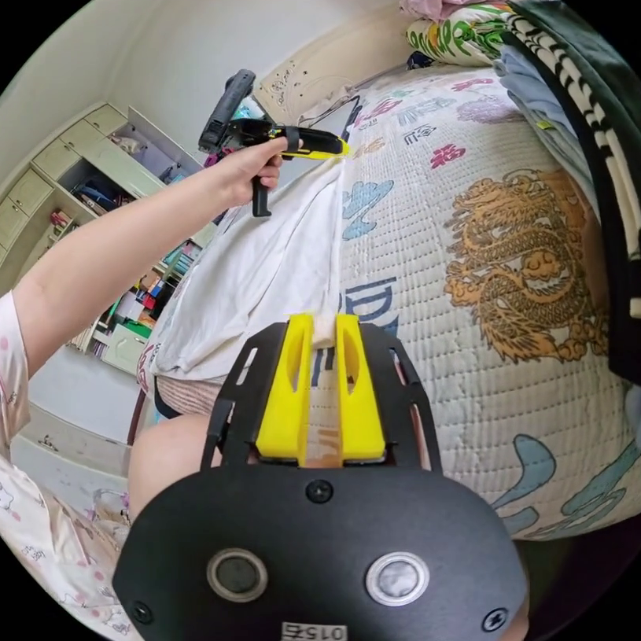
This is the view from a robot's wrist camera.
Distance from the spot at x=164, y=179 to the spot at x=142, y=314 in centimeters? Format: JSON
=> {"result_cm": 397.5}
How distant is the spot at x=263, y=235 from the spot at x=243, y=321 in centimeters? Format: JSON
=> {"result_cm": 32.4}
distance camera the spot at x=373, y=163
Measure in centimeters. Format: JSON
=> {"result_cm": 68.5}
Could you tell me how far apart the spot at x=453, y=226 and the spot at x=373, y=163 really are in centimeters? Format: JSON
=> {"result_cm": 50.3}
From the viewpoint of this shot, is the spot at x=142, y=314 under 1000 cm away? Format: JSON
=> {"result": true}
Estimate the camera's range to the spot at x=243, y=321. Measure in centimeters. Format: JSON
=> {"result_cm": 54.7}
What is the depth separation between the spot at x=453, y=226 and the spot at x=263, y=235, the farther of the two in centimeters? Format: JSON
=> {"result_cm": 33.4}
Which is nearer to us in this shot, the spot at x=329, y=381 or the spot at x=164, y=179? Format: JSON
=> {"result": "spot at x=329, y=381"}
